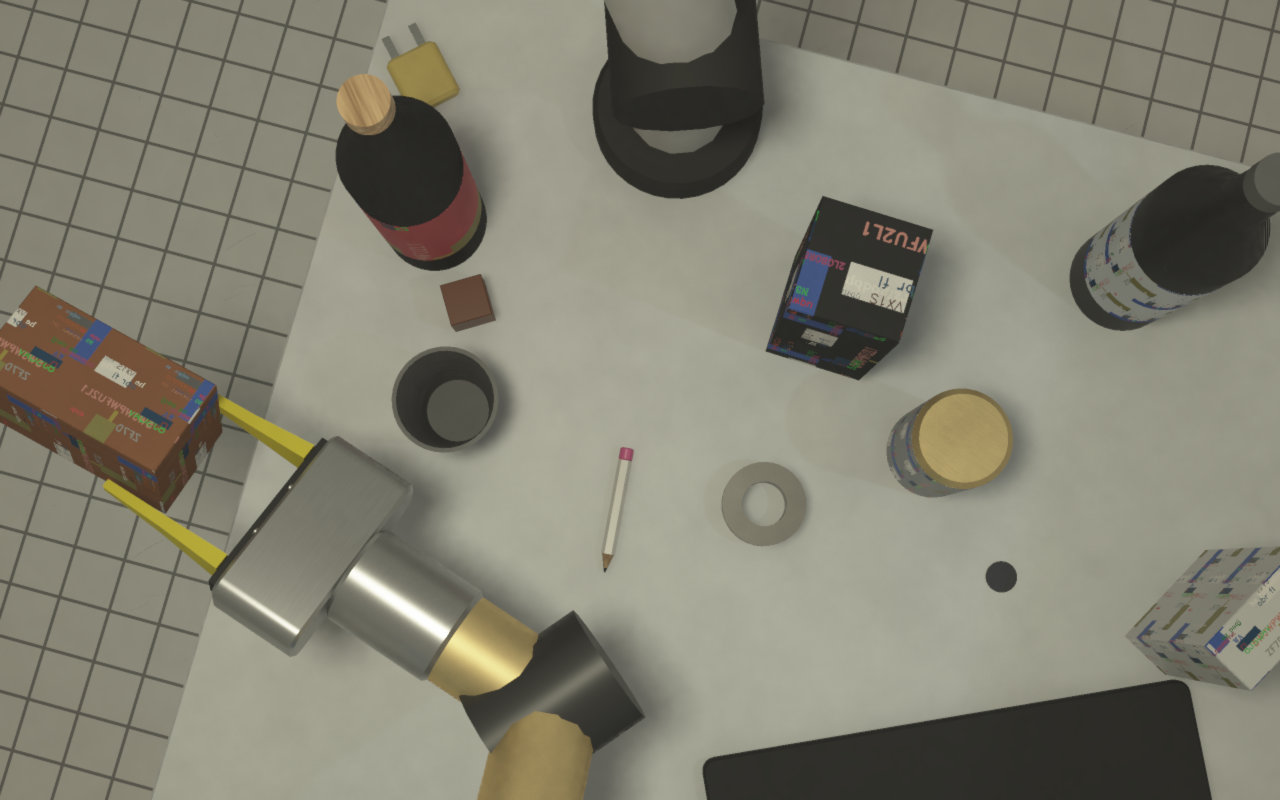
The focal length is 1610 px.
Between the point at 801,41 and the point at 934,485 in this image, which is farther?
the point at 801,41

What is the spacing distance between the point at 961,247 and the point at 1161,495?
230mm

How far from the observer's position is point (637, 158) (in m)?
1.155

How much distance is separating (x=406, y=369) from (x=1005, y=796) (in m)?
0.513

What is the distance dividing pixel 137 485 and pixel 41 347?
10.0 centimetres

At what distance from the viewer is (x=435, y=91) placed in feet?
3.884

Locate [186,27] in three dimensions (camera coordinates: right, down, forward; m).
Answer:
(-0.541, -0.445, 1.918)

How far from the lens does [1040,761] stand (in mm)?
1130

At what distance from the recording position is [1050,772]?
1129mm

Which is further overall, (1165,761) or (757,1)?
(757,1)

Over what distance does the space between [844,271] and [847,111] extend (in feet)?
0.820

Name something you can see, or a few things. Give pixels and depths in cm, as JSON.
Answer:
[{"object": "bottle", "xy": [408, 175], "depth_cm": 96.9}]

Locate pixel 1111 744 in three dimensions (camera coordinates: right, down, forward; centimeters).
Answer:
(33.2, 24.3, 113.1)

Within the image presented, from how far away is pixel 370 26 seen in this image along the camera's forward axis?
1.916 m

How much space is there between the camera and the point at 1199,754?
3.707 feet

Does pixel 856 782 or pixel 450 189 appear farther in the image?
pixel 856 782

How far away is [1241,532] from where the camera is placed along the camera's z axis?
115.9 centimetres

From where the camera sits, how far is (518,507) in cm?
116.3
